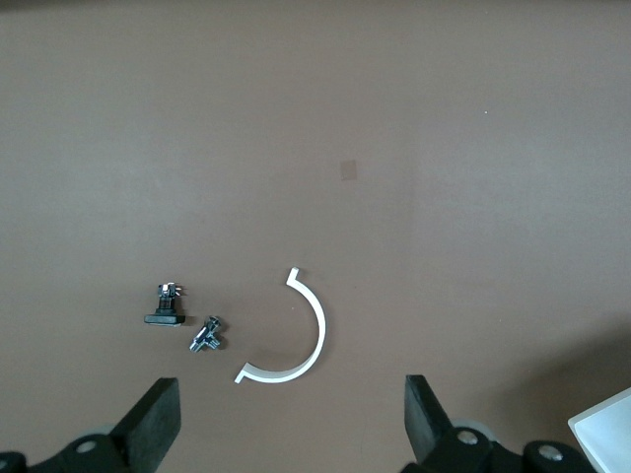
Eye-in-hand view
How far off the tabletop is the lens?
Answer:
57.3 cm
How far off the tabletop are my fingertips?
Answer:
41.3 cm
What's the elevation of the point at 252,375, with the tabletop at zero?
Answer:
1.7 cm
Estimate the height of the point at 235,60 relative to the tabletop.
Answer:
0.0 cm
